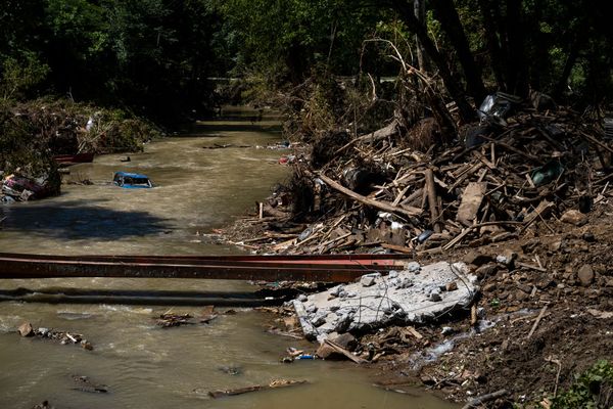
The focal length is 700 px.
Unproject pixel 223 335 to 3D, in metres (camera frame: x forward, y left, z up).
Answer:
(8.55, 1.01, -1.60)

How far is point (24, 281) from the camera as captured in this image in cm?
1030

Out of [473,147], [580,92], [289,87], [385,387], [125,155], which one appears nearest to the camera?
[385,387]

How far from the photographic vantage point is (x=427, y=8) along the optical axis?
23125 mm

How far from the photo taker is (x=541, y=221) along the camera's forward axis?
9.76 meters

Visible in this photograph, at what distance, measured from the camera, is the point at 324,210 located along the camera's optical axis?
42.9 ft

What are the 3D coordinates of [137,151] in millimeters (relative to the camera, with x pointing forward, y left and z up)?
(26344, 6346, 1975)

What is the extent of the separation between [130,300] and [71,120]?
17018 mm

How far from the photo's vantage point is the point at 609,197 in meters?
10.1

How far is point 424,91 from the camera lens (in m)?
13.0

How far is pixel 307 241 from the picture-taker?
39.0ft

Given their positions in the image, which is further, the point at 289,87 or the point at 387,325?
the point at 289,87

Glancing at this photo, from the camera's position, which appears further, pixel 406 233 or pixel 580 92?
pixel 580 92

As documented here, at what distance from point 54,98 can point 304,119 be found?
421 inches

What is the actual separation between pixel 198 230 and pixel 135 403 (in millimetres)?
7522

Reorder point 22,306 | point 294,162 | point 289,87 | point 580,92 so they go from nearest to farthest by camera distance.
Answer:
point 22,306, point 294,162, point 580,92, point 289,87

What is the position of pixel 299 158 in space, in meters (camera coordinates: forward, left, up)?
(14.66, 0.14, 0.95)

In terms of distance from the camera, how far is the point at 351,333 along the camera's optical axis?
26.6ft

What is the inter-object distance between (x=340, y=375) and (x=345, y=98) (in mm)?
17010

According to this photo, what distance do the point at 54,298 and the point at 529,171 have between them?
7.21 metres

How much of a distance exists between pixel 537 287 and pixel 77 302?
6.01 meters

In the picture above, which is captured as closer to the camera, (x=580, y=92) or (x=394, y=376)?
(x=394, y=376)

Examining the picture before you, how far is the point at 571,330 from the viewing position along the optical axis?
687 centimetres
